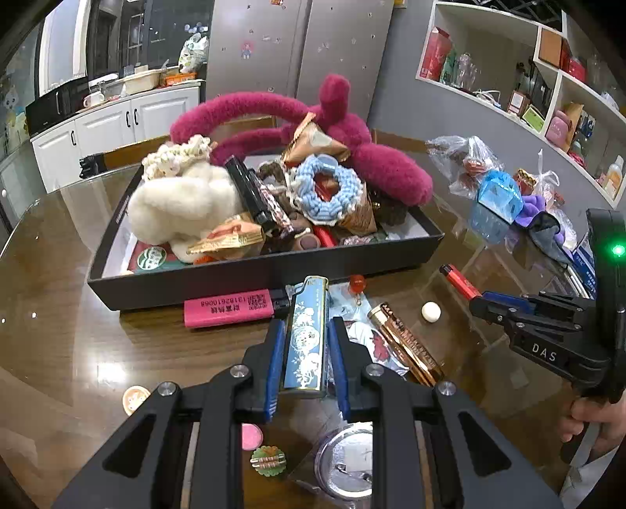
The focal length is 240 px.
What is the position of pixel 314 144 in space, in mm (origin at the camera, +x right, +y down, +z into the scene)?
(7, -104, 196)

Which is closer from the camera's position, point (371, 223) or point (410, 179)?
point (410, 179)

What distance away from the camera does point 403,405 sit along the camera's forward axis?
0.06 metres

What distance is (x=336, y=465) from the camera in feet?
0.34

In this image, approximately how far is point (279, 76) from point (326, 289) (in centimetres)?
117.1

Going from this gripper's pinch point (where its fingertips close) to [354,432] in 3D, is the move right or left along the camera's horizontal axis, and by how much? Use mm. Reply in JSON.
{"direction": "right", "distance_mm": 29}

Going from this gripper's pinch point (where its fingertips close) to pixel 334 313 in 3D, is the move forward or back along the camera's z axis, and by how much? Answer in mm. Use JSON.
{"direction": "forward", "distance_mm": 57}

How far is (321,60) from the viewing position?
0.87 m

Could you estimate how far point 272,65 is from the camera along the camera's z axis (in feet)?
2.72

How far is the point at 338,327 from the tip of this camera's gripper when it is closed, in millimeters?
25

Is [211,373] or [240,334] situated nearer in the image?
[211,373]

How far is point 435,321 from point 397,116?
126.2cm

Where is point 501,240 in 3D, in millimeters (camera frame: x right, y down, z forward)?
(350, -38, 327)

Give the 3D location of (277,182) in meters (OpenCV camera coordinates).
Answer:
(-0.027, -0.075, 0.217)

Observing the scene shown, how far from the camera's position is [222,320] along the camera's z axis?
158 millimetres

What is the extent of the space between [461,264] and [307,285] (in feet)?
0.73

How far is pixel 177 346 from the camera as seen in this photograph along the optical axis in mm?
147

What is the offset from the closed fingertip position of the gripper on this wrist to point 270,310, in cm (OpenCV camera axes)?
(-2.6, 0.0, 3.8)

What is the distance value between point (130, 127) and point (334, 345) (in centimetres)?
169.2

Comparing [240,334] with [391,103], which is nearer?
[240,334]

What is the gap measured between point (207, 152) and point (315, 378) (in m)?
0.17

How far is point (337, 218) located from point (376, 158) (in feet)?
0.25

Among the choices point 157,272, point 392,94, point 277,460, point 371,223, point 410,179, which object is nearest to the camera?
point 277,460

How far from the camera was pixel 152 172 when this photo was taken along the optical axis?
0.16m

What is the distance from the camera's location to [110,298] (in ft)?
0.44

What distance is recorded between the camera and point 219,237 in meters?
0.15

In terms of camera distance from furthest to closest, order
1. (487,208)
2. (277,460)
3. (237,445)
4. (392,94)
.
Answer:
1. (392,94)
2. (487,208)
3. (277,460)
4. (237,445)
